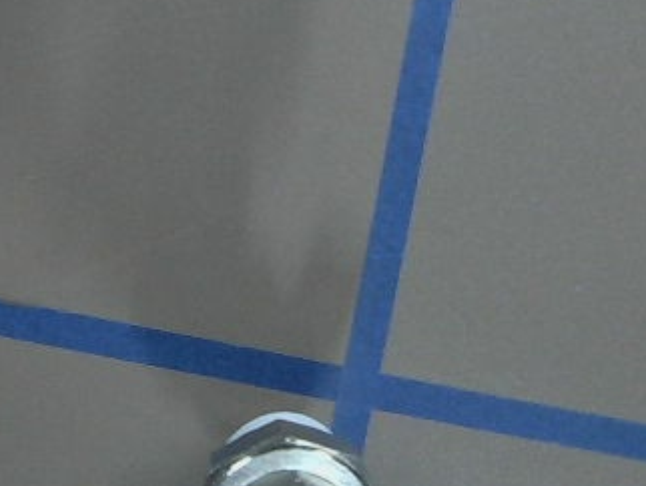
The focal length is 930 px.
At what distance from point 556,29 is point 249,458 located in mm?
135

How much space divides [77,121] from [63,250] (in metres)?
0.035

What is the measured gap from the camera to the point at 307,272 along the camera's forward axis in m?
0.252

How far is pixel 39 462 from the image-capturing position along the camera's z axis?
0.253 metres

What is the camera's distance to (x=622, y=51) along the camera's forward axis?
250mm

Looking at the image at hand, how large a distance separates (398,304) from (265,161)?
52mm

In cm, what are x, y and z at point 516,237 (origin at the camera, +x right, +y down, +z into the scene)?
(5.1, -0.2, 25.6)

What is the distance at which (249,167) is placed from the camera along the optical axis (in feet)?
0.808

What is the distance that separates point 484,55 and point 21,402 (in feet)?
0.509

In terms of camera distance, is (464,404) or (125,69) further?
(464,404)

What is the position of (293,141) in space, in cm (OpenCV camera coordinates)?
(-0.8, -2.7, 24.6)

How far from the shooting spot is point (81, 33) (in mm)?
237

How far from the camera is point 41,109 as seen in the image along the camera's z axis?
0.784 feet

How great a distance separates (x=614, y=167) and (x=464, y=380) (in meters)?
0.070

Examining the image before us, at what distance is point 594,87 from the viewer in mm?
251

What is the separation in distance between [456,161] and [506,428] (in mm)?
74

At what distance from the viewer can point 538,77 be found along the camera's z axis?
0.819 feet

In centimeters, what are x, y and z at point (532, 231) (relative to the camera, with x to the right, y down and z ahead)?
(5.6, -0.3, 25.6)

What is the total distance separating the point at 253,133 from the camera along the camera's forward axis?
24.5 cm
